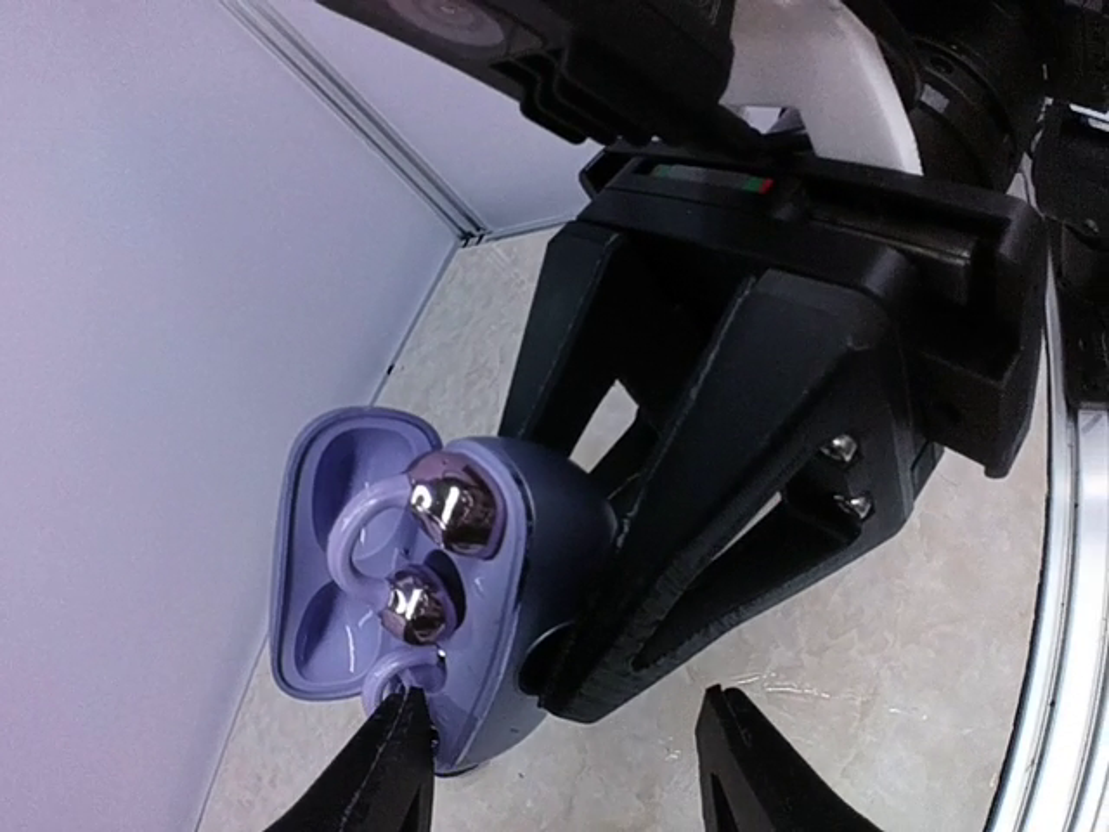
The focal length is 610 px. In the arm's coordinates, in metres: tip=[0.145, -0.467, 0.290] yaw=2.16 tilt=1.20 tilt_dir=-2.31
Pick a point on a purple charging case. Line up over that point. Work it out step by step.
Purple charging case: at (522, 593)
Going straight down, the gripper lands at: (563, 720)
Offset right in the picture ≈ 0.009 m (measured parallel to the ground, though from here the point appears left of the landing spot)
Offset up in the picture ≈ 0.013 m
Picture right, in the arm's axes = (cos(yaw), sin(yaw)) = (cos(2.16), sin(2.16)) = (-0.556, 0.831)
Picture up, in the arm's axes = (-sin(yaw), cos(yaw)) = (-0.831, -0.556)
Move = offset right × picture right + offset up × picture up = 0.009 × (-0.556, 0.831) + 0.013 × (-0.831, -0.556) = (-0.016, 0.000) m
Goal = tip + move = (0.145, -0.467) + (-0.016, 0.000) = (0.129, -0.467) m
Length of the move = √((-0.016)² + 0.000²) = 0.016 m
Lined up already (within 0.02 m)? 0.016 < 0.02, so yes
